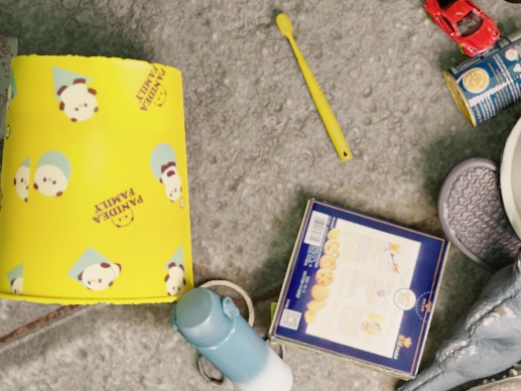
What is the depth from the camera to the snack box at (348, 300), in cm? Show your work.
Opposite edges: (287, 268), (433, 311)
True size across the view ≈ 18.4 cm
Size in the image = √((433 - 287)² + (311 - 268)²) = 152 px
Focal length ≈ 920 px
Distance = focal length × true size / size in the image = 920 × 18.4 / 152 = 111.4 cm
